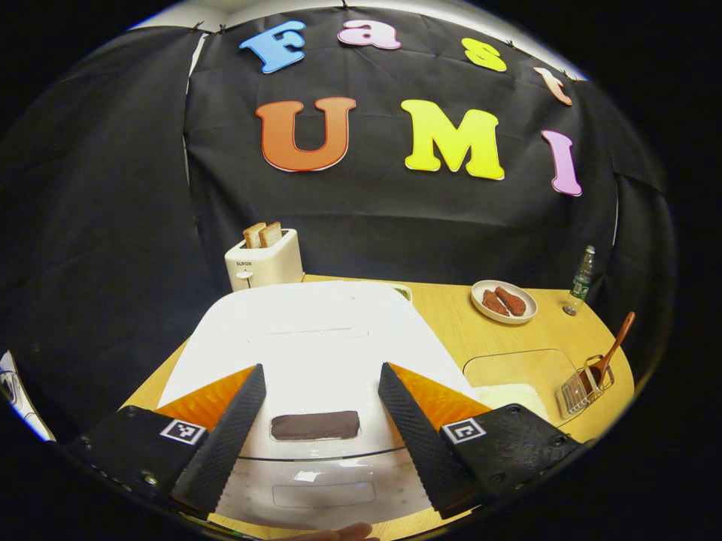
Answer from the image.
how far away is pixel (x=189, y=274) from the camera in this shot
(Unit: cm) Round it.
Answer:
Estimated at 67 cm.
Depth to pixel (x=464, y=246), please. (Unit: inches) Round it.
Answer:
About 29 in.
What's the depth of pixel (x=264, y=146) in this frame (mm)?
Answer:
That's 612 mm.
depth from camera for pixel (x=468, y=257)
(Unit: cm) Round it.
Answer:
The camera is 74 cm from pixel (x=468, y=257).
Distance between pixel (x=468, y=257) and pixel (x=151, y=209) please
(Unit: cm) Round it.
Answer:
About 102 cm.
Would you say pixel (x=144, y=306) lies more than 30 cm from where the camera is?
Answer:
Yes
